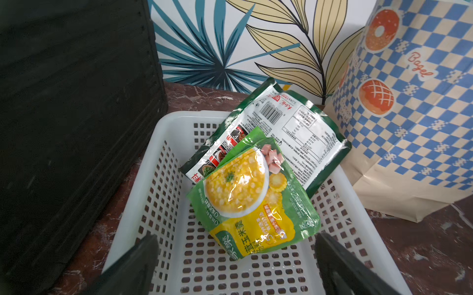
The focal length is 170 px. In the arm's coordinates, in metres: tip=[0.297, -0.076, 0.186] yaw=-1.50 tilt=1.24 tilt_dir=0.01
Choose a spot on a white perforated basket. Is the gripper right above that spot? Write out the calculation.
White perforated basket: pixel (196, 268)
Spot straight below the gripper: (214, 281)
Offset right in the picture ≈ -0.026 m
Offset up in the picture ≈ 0.013 m
Picture right, in the arm's axes = (cos(yaw), sin(yaw)) = (cos(-1.50), sin(-1.50)) = (0.071, -0.997)
Picture up, in the arm's axes = (-sin(yaw), cos(yaw)) = (0.997, 0.071)
Move = offset right × picture right + offset up × picture up = -0.026 × (0.071, -0.997) + 0.013 × (0.997, 0.071) = (0.011, 0.027) m
New position = tip + move = (0.297, -0.076) + (0.011, 0.027) = (0.308, -0.049) m
Length of the move = √(0.011² + 0.027²) = 0.029 m
Lined up (within 0.02 m)? 0.029 ≥ 0.02, so no
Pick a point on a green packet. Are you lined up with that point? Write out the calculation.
Green packet: pixel (252, 205)
Spot straight below the gripper: (214, 281)
Offset right in the picture ≈ 0.038 m
Offset up in the picture ≈ 0.068 m
Picture right, in the arm's axes = (cos(yaw), sin(yaw)) = (cos(-1.50), sin(-1.50)) = (0.071, -0.997)
Picture up, in the arm's axes = (-sin(yaw), cos(yaw)) = (0.997, 0.071)
Move = offset right × picture right + offset up × picture up = 0.038 × (0.071, -0.997) + 0.068 × (0.997, 0.071) = (0.070, -0.033) m
New position = tip + move = (0.297, -0.076) + (0.070, -0.033) = (0.367, -0.109) m
Length of the move = √(0.070² + (-0.033)²) = 0.077 m
Lined up (within 0.02 m)? 0.077 ≥ 0.02, so no
